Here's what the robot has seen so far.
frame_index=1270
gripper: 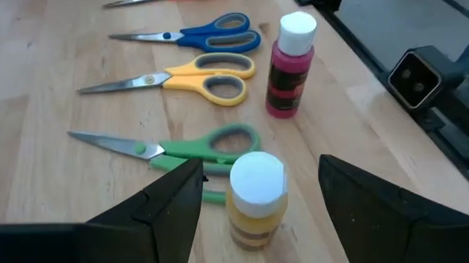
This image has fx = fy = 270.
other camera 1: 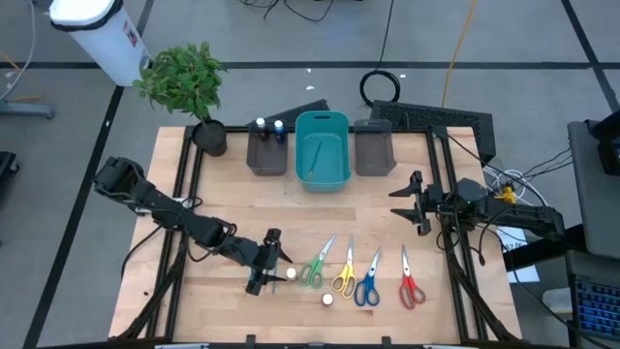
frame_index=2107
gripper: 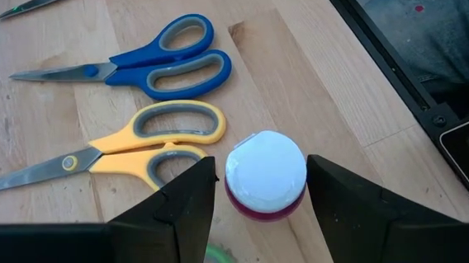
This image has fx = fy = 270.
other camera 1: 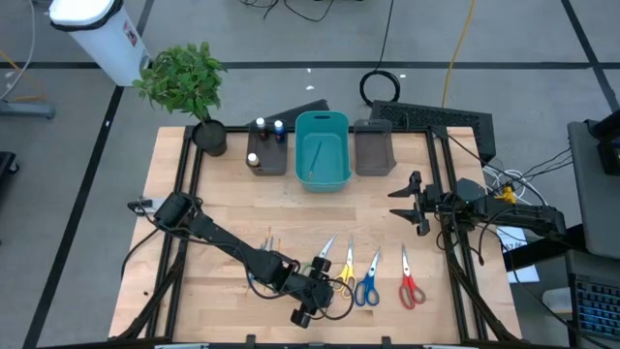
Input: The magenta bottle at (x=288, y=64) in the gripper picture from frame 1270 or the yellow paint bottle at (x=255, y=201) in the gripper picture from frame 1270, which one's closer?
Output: yellow paint bottle
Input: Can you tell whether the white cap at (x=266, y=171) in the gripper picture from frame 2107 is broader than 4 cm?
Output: no
